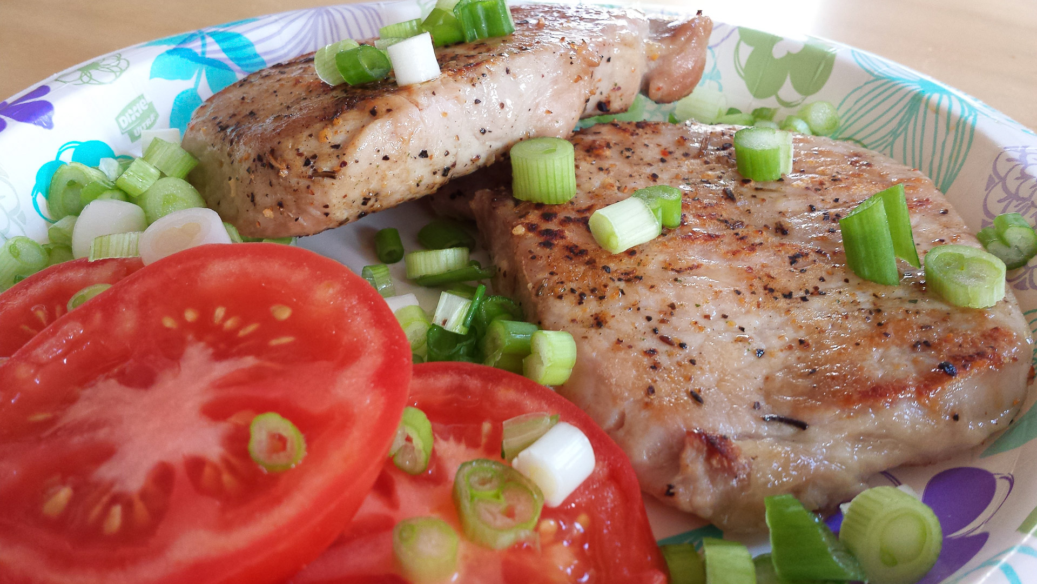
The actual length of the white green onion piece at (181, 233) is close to 0.7 inches.
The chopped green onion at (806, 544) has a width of 0.5 inches.
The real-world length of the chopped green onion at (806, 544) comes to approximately 0.8 inches.
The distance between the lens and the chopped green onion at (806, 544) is 5.2 inches.
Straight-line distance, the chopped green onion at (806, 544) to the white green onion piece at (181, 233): 5.5 inches.
